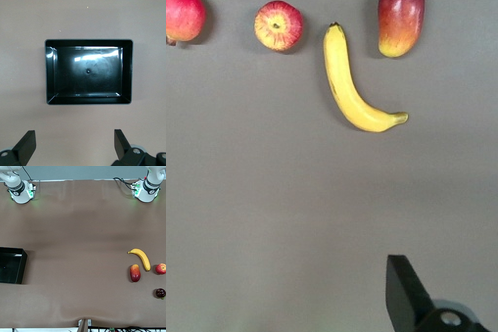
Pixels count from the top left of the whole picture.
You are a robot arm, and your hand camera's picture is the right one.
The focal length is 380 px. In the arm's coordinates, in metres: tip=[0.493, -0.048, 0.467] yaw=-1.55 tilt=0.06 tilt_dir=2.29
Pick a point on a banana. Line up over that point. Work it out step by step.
Banana: at (351, 84)
Going straight down, the gripper lands at: (304, 133)
Offset right in the picture: about 0.074 m
Offset up in the picture: about 0.079 m
Picture right, in the arm's axes = (cos(yaw), sin(yaw)) = (cos(-1.55), sin(-1.55)) = (0.021, -1.000)
Picture up, in the arm's axes = (-sin(yaw), cos(yaw)) = (1.000, 0.021)
Move = offset right * picture right + offset up * picture up = 0.074 * (0.021, -1.000) + 0.079 * (1.000, 0.021) = (0.081, -0.072) m
New position = tip + move = (0.493, -0.048) + (0.081, -0.072) = (0.574, -0.120) m
Distance to move = sqrt(0.081^2 + (-0.072)^2) = 0.108 m
Already lined up (within 0.02 m)? 0.108 >= 0.02, so no
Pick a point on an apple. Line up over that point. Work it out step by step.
Apple: at (278, 25)
Going straight down, the gripper lands at: (304, 133)
Offset right in the picture: about -0.035 m
Offset up in the picture: about 0.166 m
Picture right, in the arm's axes = (cos(yaw), sin(yaw)) = (cos(-1.55), sin(-1.55)) = (0.021, -1.000)
Picture up, in the arm's axes = (-sin(yaw), cos(yaw)) = (1.000, 0.021)
Move = offset right * picture right + offset up * picture up = -0.035 * (0.021, -1.000) + 0.166 * (1.000, 0.021) = (0.165, 0.038) m
New position = tip + move = (0.493, -0.048) + (0.165, 0.038) = (0.658, -0.010) m
Distance to move = sqrt(0.165^2 + 0.038^2) = 0.169 m
Already lined up (within 0.02 m)? 0.169 >= 0.02, so no
